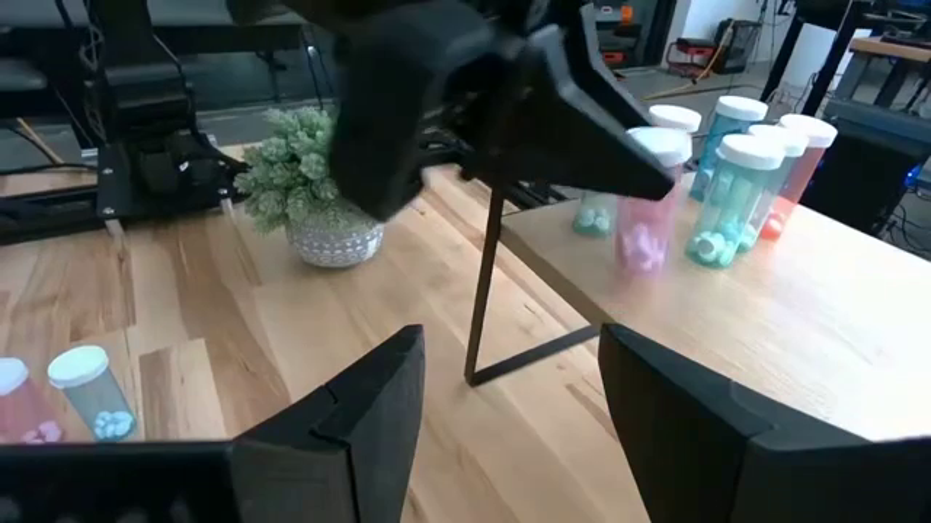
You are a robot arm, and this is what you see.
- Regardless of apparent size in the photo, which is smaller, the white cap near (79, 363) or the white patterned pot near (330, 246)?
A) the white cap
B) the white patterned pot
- A
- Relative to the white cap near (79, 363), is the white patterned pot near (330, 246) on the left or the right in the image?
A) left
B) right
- B
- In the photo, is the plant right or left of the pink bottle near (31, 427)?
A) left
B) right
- B
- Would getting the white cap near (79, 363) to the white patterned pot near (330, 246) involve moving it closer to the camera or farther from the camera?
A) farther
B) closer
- A
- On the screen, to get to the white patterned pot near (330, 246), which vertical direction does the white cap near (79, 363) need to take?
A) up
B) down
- A
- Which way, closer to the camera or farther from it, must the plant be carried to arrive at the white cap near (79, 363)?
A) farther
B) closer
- B
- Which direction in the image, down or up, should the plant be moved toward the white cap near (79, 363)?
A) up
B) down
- B
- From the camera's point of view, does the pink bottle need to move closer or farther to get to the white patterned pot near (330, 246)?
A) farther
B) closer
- A
